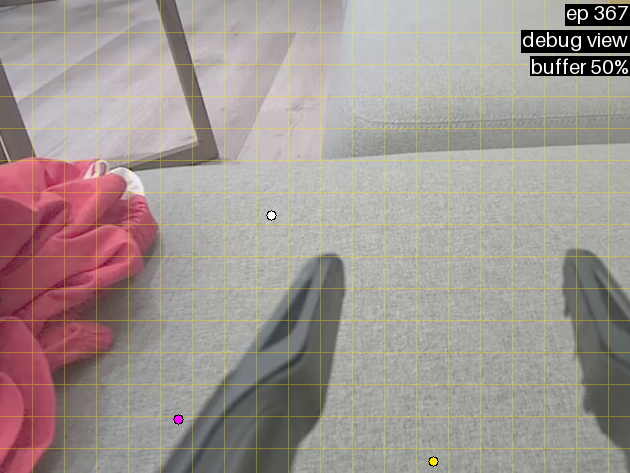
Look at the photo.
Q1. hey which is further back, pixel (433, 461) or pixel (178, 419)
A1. Pixel (178, 419).

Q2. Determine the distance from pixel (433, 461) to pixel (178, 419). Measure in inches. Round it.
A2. 4 inches.

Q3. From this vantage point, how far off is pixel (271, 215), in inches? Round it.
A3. 16 inches.

